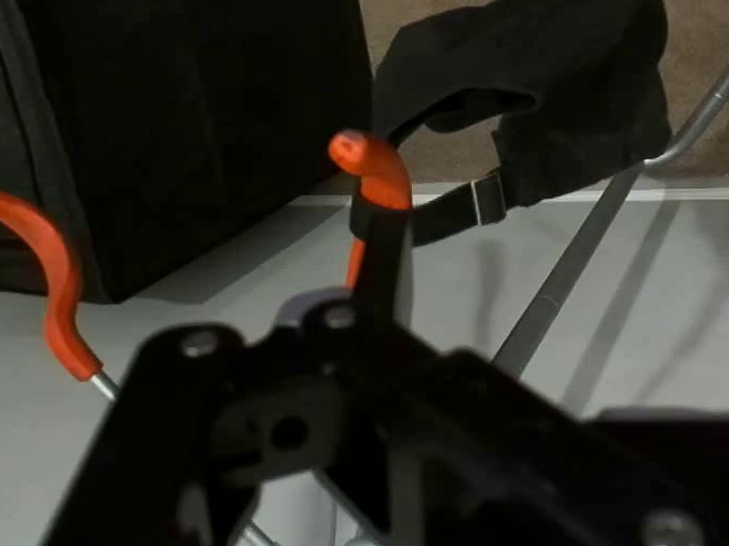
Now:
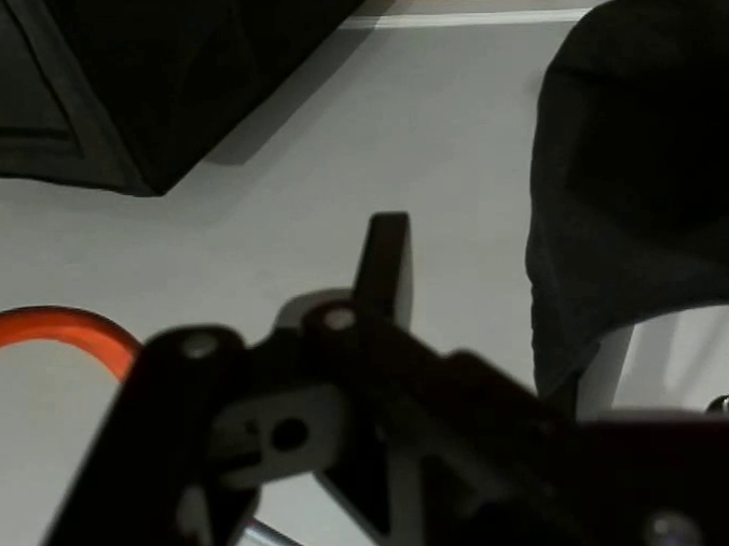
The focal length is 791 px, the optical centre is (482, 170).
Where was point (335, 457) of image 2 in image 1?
on the gripper
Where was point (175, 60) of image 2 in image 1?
[155, 186]
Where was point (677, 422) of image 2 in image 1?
on the gripper
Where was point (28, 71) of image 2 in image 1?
[23, 182]
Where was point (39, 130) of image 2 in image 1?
[19, 242]
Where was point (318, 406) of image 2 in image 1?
on the gripper
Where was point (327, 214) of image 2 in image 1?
hidden
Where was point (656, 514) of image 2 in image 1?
on the gripper
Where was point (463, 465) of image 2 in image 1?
on the gripper
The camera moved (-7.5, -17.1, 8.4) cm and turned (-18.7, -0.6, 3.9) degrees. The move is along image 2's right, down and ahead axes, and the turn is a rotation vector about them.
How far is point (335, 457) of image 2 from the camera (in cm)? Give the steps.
Same point in image 1: it moves with the camera, so can't triangulate
Depth: about 11.6 cm
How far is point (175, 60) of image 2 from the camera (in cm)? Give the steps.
Same point in image 1: (155, 186)
Lens distortion: small
With the camera's turn undone = (155, 186) rotated by (18.7, 0.6, -3.9) degrees = (144, -56)
Parallax in y = -56 - 60 = -116 px
Pixels from centre = -56 - 170 = -226 px
Depth = (focal length * move down - pixels from centre * move ahead) / parallax = (791 * (-17.1) - (-226) * 8.4) / (-116) = (-13526.1 - (-1898.4)) / (-116) = -11627.7 / (-116) = 100.2 cm
